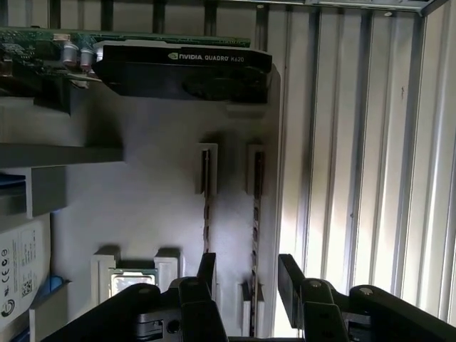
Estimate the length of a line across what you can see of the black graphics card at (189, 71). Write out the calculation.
Physical size: about 9.0 cm
Endpoints: (92, 65), (269, 77)
Apparent size = sqrt((269 - 92)^2 + (77 - 65)^2) = 177 px
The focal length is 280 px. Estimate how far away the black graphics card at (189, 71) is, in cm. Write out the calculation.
Depth = focal length * physical size / apparent size = 280 * 9.0 / 177 = 14.2 cm
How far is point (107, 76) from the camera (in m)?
0.150
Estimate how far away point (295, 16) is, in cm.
20.9
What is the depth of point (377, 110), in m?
0.216
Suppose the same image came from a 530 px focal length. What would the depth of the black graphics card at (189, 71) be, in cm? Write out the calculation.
Depth = focal length * physical size / apparent size = 530 * 9.0 / 177 = 26.9 cm
